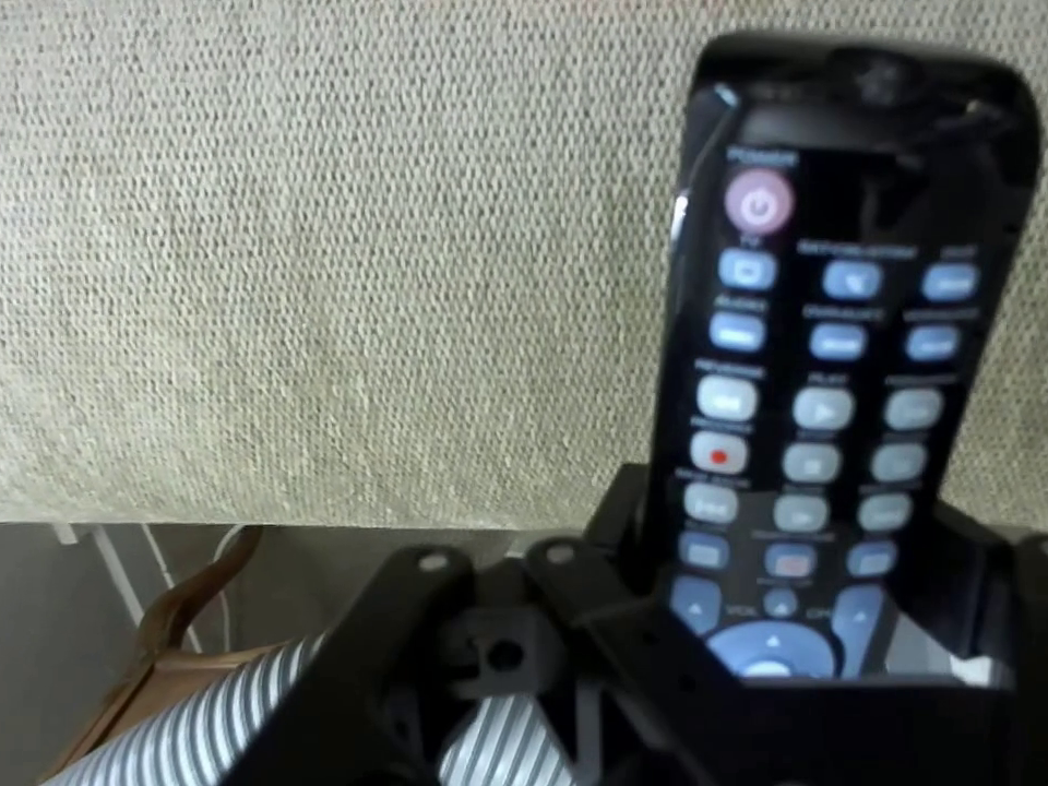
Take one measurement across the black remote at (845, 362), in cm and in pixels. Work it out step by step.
Physical size ≈ 4.6 cm
Endpoints: (665, 340), (972, 379)
Size in pixels = √((972 - 665)² + (379 - 340)²) = 309 px
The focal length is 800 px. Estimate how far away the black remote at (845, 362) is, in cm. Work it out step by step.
Distance = focal length · physical size / size in pixels = 800 · 4.6 / 309 = 11.9 cm
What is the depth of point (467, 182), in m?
0.230
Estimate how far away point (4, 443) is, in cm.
28.9
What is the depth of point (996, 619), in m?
0.098
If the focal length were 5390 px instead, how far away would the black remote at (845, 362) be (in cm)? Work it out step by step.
Distance = focal length · physical size / size in pixels = 5390 · 4.6 / 309 = 80.2 cm
